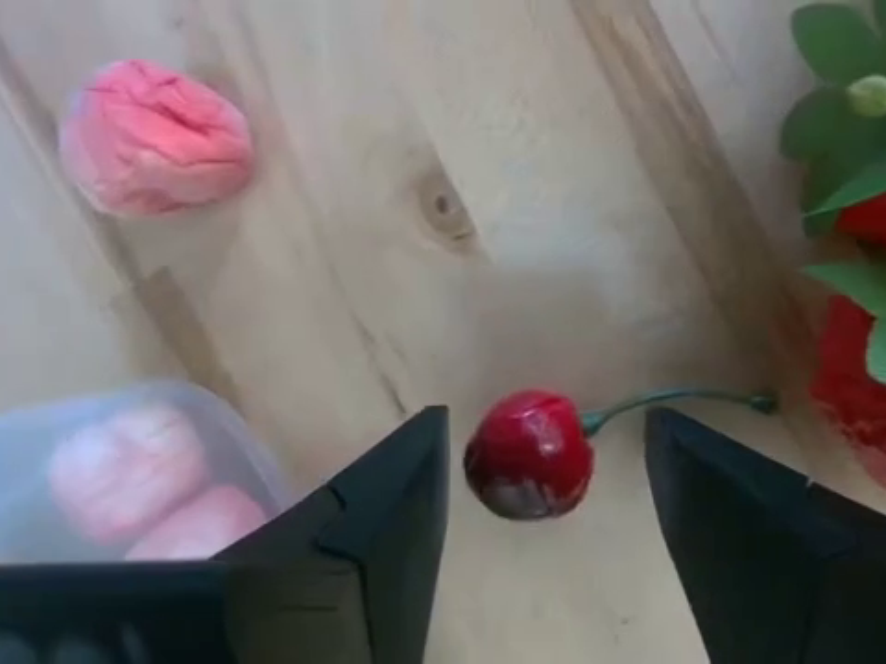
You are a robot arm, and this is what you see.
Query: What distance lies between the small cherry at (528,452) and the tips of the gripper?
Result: Approximately 1.5 centimeters.
